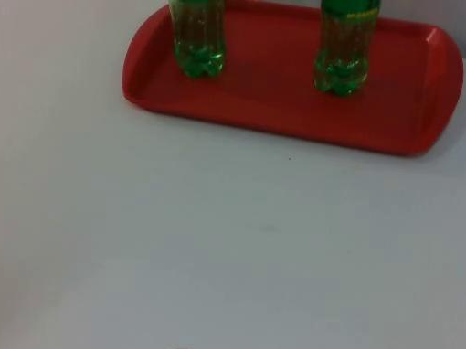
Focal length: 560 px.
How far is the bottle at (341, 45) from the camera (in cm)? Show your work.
Physical span ~ 5.2 cm
Opposite edges: (321, 43), (368, 48)
Apparent span = sqrt((368 - 321)**2 + (48 - 43)**2) = 47 px
Depth = focal length * physical span / apparent span = 560 * 5.2 / 47 = 62.0 cm
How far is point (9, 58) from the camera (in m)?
0.722
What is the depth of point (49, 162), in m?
0.591
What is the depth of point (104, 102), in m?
0.657
